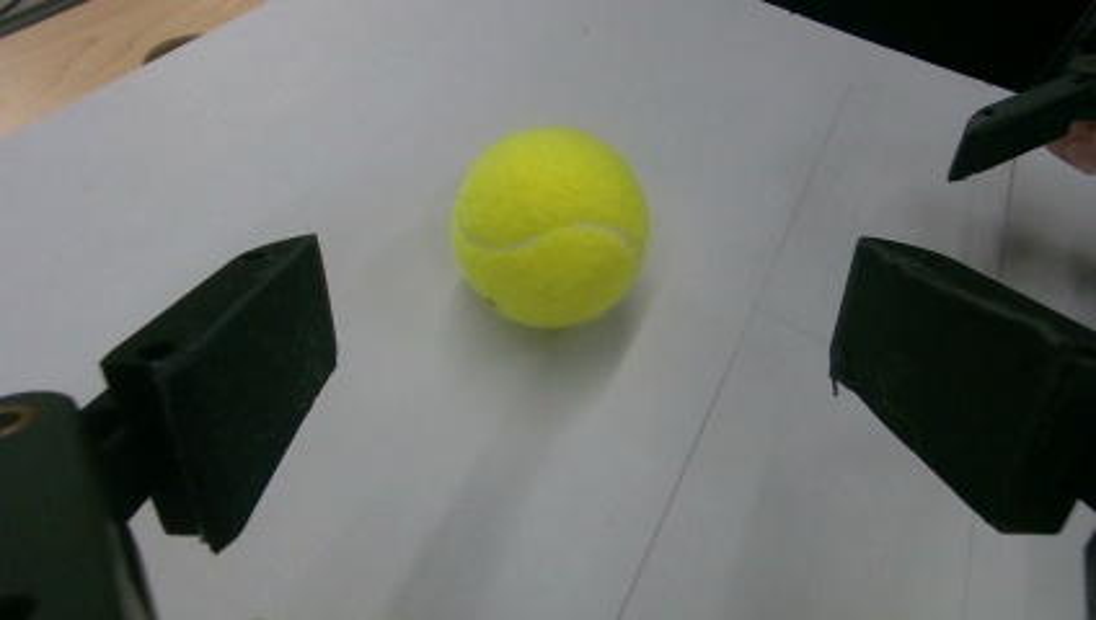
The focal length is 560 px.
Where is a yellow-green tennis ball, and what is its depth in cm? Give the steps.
Position in the image: (549, 213)
Endpoints: (550, 127), (550, 326)
Span in the image = 326 - 127 = 199 px
Real span ≈ 6.3 cm
Distance = focal length × real span / span in the image = 560 × 6.3 / 199 = 17.7 cm
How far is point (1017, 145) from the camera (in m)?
0.196
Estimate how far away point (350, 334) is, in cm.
19.9
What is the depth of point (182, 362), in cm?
6.1
